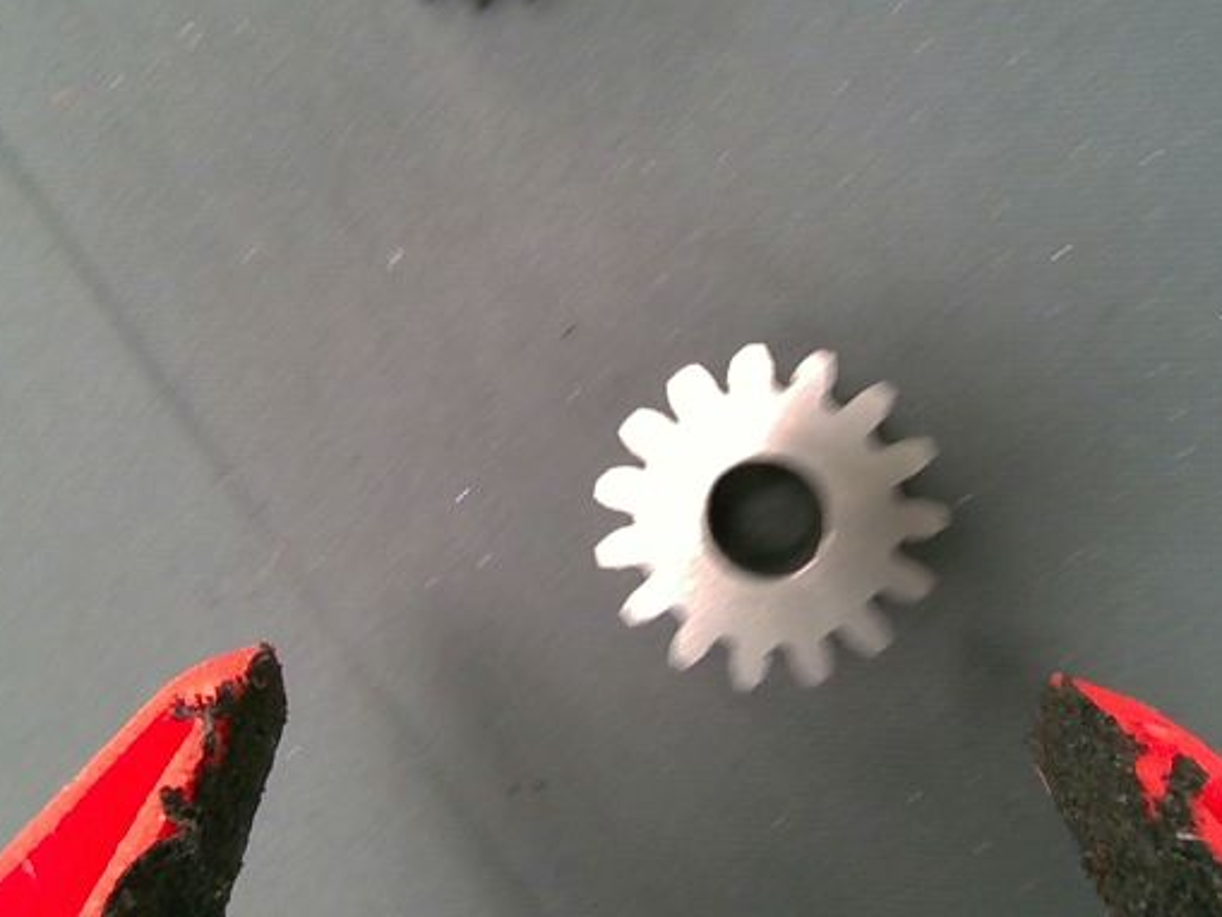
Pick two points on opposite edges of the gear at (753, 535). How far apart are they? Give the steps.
True span ≈ 3.7 cm
Edges: (679, 622), (883, 385)
Span in the image = √((883 − 679)² + (622 − 385)²) = 313 px
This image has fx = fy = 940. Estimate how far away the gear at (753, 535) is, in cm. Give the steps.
Depth = focal length × true span / span in the image = 940 × 3.7 / 313 = 11.1 cm
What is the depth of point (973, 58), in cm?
12.7
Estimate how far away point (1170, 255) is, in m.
0.123
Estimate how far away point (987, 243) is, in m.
0.127
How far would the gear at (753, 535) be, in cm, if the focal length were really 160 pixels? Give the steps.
Depth = focal length × true span / span in the image = 160 × 3.7 / 313 = 1.9 cm
